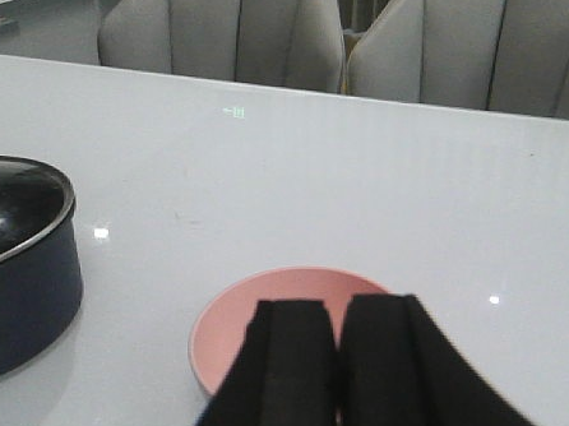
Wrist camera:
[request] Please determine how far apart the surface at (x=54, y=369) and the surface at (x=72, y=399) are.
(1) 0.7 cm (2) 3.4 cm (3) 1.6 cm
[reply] 2
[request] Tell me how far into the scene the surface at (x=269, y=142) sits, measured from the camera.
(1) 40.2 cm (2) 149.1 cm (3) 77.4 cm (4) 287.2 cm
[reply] 3
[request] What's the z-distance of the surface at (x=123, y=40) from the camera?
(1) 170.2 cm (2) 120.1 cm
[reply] 2
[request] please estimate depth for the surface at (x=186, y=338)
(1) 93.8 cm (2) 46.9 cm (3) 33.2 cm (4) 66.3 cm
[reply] 2
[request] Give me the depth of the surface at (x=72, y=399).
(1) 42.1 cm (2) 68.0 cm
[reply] 1
